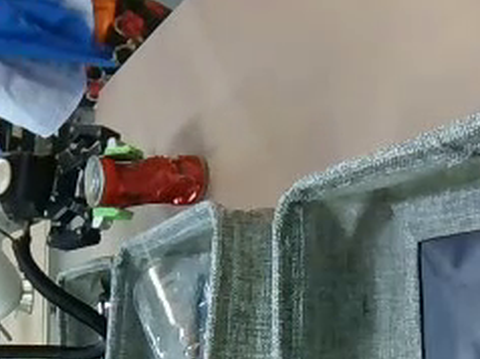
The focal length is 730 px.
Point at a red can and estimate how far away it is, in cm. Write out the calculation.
Location: (154, 178)
Edge pixels: (85, 183), (206, 179)
Span in pixels = √((206 - 85)² + (183 - 179)²) = 121 px
Actual span ≈ 12.7 cm
Depth = focal length · actual span / span in pixels = 730 · 12.7 / 121 = 76.6 cm
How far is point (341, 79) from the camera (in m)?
0.52
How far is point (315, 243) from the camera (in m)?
0.42
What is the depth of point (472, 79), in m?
0.38
